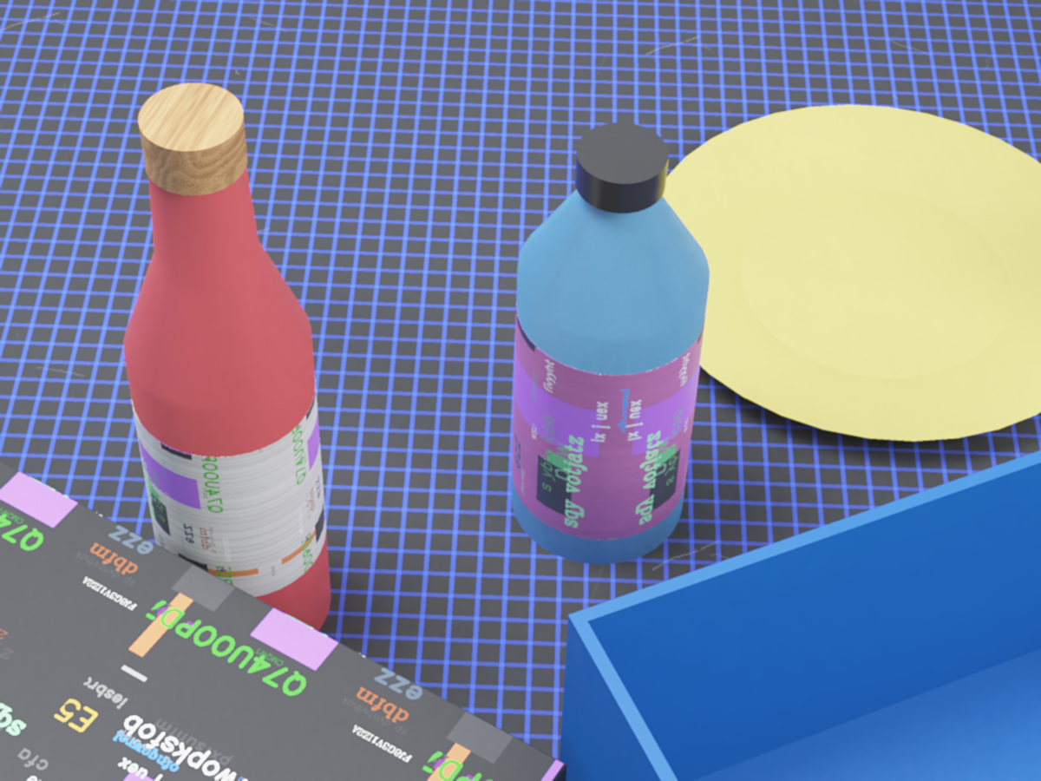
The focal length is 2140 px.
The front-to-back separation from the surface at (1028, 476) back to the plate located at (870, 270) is 22.0 cm.
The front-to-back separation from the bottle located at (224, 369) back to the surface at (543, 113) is 31.6 cm.
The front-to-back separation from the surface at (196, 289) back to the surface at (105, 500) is 17.1 cm.
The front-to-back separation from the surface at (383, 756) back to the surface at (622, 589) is 12.5 cm.
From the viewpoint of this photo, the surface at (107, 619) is 70.0 cm away.
